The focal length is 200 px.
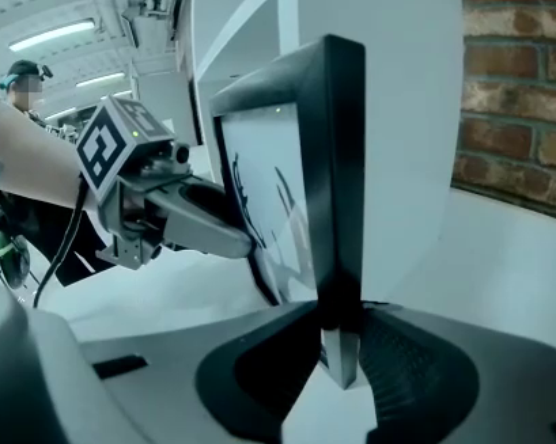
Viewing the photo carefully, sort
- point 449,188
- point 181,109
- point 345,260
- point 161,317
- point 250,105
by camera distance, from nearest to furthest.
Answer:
1. point 345,260
2. point 250,105
3. point 449,188
4. point 161,317
5. point 181,109

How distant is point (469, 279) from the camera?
167mm

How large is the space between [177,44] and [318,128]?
3.420 m

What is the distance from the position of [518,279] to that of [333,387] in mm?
245

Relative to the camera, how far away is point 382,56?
0.090 m

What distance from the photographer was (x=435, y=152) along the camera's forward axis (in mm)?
147

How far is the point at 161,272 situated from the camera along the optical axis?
0.307 m

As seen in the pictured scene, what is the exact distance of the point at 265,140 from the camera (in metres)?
0.112

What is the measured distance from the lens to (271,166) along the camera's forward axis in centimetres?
11.7

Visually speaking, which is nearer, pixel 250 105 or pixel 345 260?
pixel 345 260

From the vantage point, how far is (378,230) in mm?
135

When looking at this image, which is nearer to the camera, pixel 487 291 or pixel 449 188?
pixel 487 291

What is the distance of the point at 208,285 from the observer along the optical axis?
0.883 ft

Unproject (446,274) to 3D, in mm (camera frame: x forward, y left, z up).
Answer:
(185, -192, -70)

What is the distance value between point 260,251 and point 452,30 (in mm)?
275

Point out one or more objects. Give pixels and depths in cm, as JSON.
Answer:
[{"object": "white divider", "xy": [366, 21], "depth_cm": 7.9}]

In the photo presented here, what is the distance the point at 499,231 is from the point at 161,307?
16.92 inches

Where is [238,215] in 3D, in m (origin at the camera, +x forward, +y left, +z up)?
(0.185, 0.035, 0.006)
